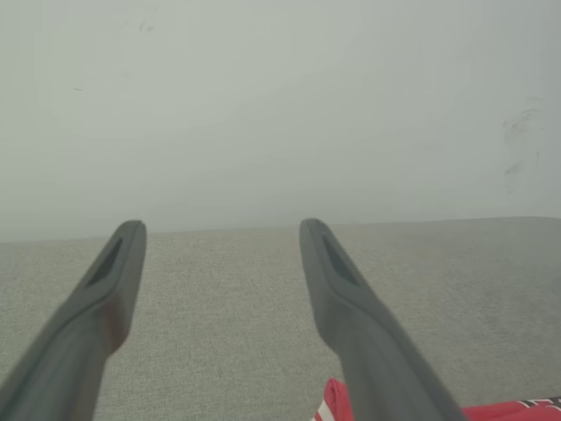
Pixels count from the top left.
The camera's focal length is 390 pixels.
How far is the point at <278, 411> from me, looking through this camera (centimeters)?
26.6cm.
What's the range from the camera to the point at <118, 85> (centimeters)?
58.6cm.
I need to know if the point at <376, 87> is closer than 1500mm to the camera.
Yes.
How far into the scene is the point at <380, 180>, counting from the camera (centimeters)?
78.7cm.
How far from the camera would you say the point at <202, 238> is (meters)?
0.491m.
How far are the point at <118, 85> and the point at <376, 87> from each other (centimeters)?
43.9cm.
